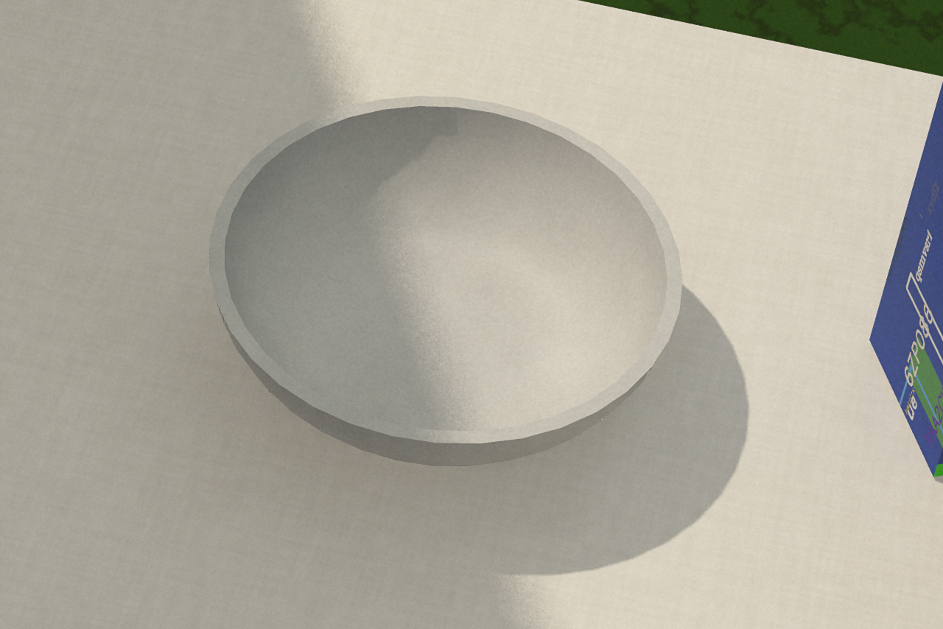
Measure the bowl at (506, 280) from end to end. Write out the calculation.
True size ≈ 9.2 cm
Endpoints: (211, 280), (682, 280)
Size in pixels = 682 − 211 = 471 px
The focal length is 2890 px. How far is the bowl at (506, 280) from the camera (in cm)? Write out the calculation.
Depth = focal length × true size ÷ size in pixels = 2890 × 9.2 ÷ 471 = 56.5 cm
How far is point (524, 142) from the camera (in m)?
0.593
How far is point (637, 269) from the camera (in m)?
0.578
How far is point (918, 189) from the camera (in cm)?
56.0
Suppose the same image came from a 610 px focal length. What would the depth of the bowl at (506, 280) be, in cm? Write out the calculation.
Depth = focal length × true size ÷ size in pixels = 610 × 9.2 ÷ 471 = 11.9 cm
